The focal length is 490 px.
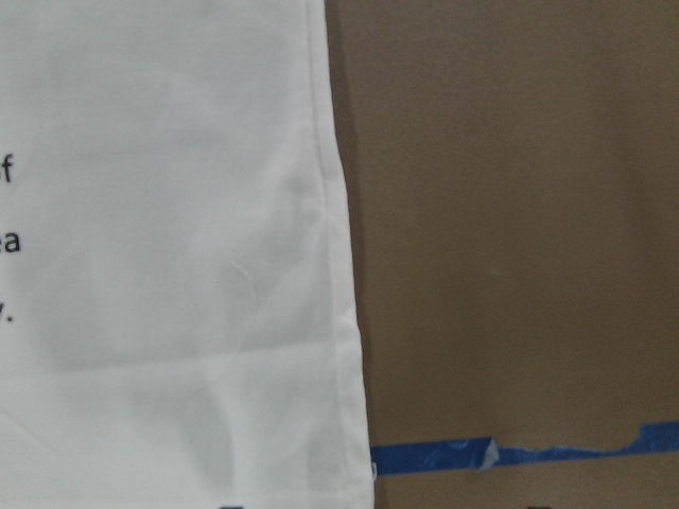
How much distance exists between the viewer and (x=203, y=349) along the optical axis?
159mm

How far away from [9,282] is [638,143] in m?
0.208

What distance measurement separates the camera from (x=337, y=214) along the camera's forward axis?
0.157 metres

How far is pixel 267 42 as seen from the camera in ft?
0.507

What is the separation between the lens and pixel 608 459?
0.528 feet

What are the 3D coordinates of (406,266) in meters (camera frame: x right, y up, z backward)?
(0.021, -0.004, -0.159)

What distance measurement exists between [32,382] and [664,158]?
0.218 metres

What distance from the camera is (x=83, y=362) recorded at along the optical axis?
0.161 m

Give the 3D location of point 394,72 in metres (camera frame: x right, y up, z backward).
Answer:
(0.017, 0.057, -0.156)

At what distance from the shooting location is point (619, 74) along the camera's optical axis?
15.5cm

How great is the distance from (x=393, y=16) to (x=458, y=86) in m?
0.030

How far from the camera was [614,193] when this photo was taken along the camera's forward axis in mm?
157

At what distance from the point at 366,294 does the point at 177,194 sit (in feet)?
0.225

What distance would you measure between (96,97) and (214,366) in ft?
0.309

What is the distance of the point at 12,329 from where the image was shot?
0.526 feet

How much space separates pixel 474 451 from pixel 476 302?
49mm

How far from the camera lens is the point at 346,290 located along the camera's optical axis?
158 millimetres

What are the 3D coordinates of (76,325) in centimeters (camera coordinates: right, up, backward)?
(-8.6, -2.4, -16.0)
